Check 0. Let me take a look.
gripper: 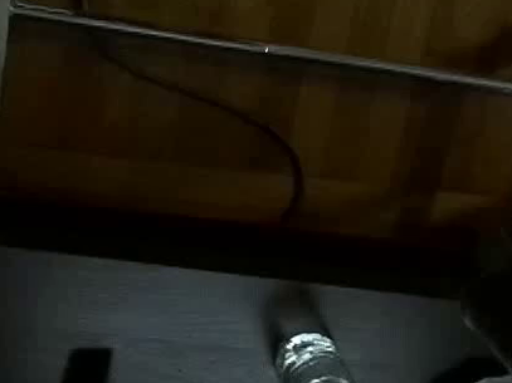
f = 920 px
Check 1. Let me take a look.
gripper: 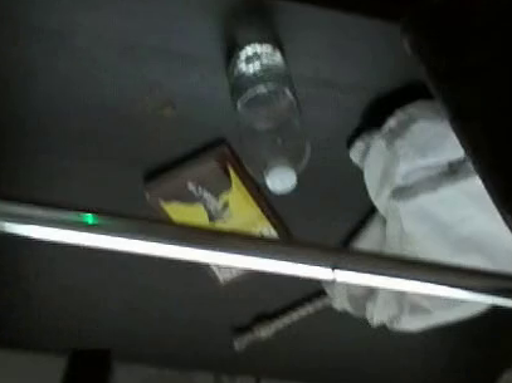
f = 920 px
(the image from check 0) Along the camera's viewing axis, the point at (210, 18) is 3.9 feet out.
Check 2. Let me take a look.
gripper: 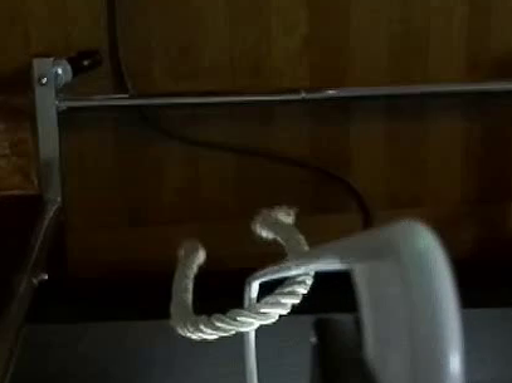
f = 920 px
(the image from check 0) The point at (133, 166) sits 4.1 feet from the camera.
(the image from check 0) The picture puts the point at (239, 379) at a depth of 2.9 feet.
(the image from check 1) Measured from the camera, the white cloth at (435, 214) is 3.3 feet away.
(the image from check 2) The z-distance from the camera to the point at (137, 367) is 2.8 feet.
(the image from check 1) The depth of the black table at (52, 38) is 3.0 feet.
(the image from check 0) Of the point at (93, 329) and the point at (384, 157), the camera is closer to the point at (93, 329).
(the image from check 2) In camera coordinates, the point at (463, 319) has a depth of 2.9 feet.
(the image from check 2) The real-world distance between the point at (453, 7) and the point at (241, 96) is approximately 1.0 feet.
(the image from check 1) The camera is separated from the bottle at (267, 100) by 2.9 feet.
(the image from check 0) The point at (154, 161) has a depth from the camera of 4.1 feet.
